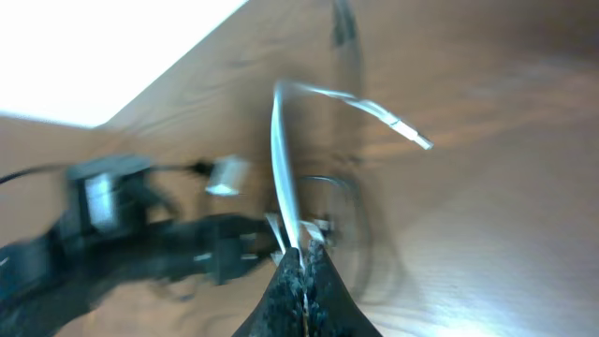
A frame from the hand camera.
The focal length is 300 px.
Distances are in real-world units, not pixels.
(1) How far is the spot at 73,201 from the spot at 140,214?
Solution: approximately 54 millimeters
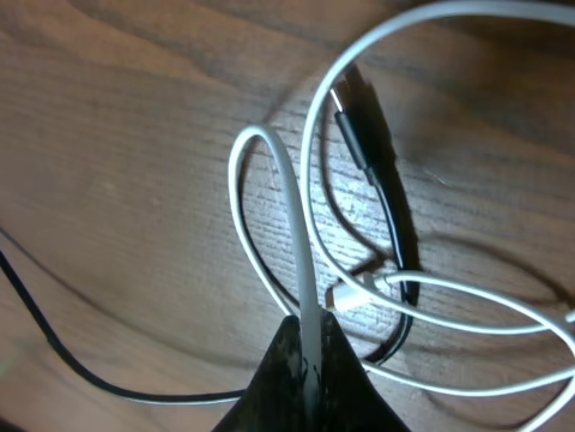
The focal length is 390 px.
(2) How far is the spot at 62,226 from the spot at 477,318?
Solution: approximately 195 millimeters
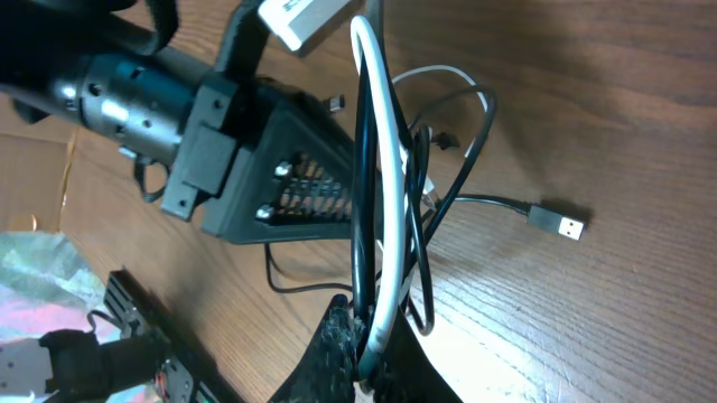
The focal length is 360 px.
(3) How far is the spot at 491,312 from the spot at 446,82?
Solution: approximately 186 millimeters
